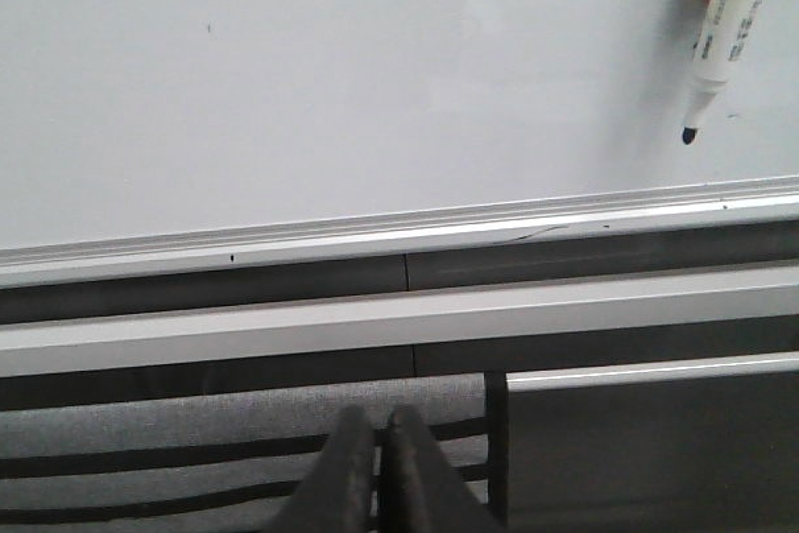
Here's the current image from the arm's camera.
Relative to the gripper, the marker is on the right.
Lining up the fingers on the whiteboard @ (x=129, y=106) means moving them 3.7 inches to the left and 1.6 inches up.
